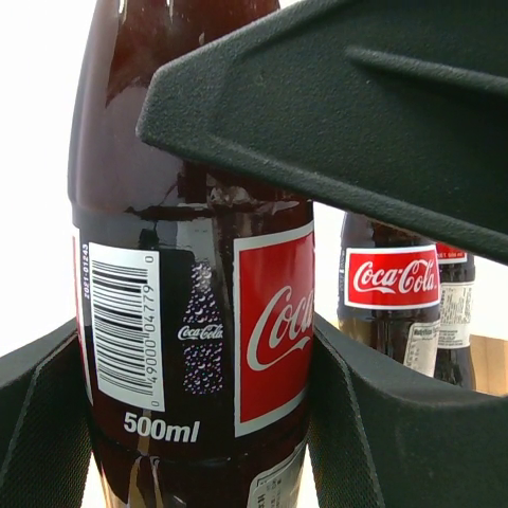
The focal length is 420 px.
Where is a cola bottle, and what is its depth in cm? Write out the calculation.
Position in the image: (388, 272)
Edges: (338, 291), (440, 298)
Apparent size = sqrt((440 - 338)**2 + (298 - 291)**2) = 102 px
Real size ~ 5.7 cm
Depth = focal length * real size / apparent size = 420 * 5.7 / 102 = 23.5 cm
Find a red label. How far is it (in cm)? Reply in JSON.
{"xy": [273, 264], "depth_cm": 8.6}
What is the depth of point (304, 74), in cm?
6.9
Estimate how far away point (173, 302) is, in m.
0.083
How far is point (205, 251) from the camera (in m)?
0.081
